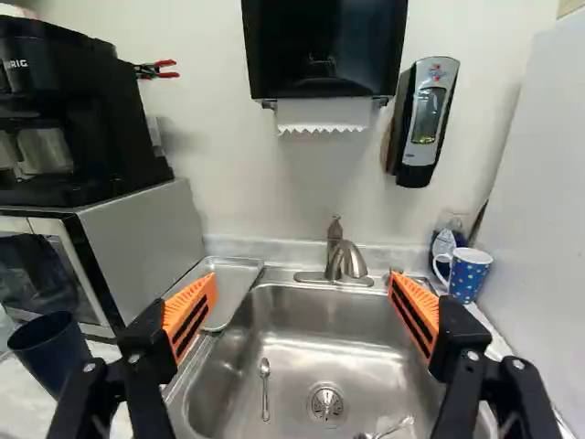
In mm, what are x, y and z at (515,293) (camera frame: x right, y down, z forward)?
(493, 142, 491)

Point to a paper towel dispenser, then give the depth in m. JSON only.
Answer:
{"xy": [324, 46], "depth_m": 0.386}

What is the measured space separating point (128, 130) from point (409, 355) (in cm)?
96.0

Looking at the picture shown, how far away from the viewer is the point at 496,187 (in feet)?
1.886

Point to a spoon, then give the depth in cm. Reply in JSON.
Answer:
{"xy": [265, 389], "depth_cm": 61.4}

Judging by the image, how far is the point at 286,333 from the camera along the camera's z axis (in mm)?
738

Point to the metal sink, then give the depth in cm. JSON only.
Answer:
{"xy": [311, 352], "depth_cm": 70.3}

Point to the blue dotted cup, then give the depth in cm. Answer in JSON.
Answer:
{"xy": [469, 273], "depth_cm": 56.7}

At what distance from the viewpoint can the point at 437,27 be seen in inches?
19.92

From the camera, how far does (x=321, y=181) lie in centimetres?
70.8

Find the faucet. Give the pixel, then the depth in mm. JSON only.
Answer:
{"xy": [346, 262], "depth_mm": 483}

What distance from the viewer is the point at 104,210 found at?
44.4 centimetres

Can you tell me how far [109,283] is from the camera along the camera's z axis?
0.463 m

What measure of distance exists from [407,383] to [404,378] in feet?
0.052

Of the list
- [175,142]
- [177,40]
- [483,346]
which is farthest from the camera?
[175,142]

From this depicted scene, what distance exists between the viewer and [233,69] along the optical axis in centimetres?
61.3

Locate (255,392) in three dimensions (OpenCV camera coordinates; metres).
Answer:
(-0.129, 0.447, 0.603)

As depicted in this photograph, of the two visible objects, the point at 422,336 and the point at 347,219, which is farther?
the point at 347,219

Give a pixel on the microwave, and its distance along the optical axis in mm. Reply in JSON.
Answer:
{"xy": [136, 252], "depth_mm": 527}

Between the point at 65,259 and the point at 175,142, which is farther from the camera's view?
the point at 175,142

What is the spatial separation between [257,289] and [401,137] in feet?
1.960

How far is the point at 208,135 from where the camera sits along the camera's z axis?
0.699 m

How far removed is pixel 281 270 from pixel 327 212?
0.850 feet
